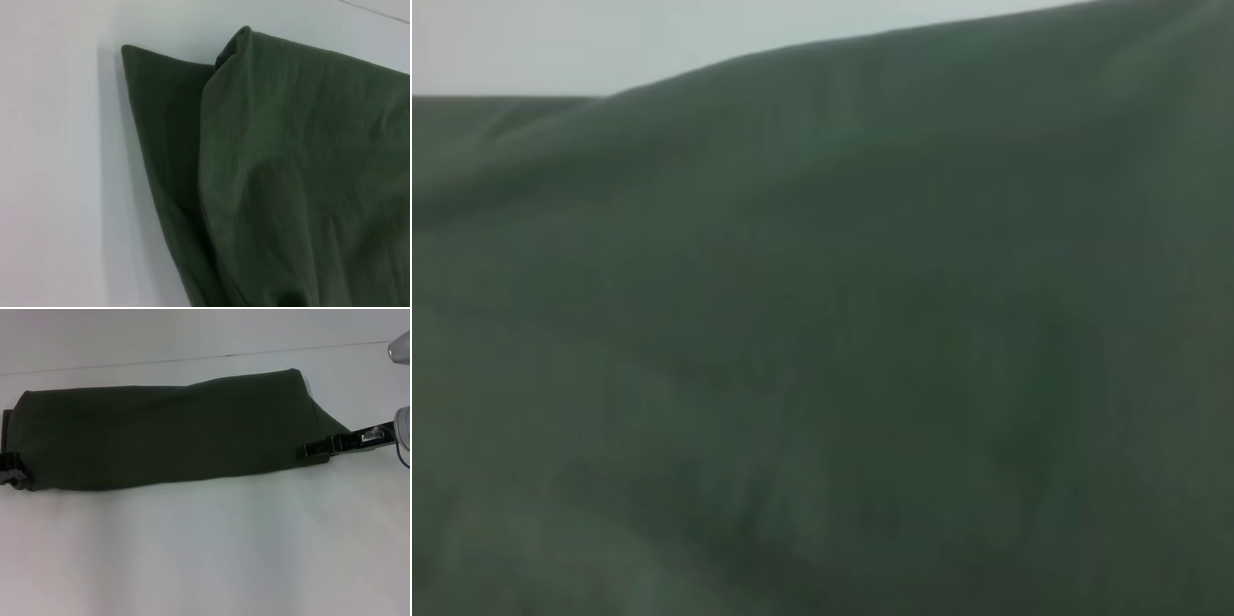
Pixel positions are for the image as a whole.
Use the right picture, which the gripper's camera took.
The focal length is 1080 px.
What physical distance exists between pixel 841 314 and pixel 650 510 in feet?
0.231

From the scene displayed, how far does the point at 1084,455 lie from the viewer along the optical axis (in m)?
0.235

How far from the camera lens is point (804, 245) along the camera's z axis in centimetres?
30.2

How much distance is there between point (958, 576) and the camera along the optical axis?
23.3 cm

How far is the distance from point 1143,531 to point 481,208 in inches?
9.99

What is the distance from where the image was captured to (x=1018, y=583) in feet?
0.744

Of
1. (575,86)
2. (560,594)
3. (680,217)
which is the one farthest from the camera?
(575,86)

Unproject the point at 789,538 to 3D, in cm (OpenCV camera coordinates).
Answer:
(-0.8, 5.4, 25.4)

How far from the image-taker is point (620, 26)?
0.399 m

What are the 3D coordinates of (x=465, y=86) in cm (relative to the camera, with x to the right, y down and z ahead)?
(-13.9, -8.6, 42.5)

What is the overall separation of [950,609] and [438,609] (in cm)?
14.6

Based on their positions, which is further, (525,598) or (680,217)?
(680,217)

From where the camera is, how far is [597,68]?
1.285ft

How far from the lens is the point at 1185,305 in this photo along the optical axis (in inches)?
9.54

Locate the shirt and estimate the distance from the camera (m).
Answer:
(779, 397), 0.279 m

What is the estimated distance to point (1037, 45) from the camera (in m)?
0.303

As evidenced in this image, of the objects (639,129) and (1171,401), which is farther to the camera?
(639,129)

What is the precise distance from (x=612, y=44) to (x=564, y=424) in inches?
6.17
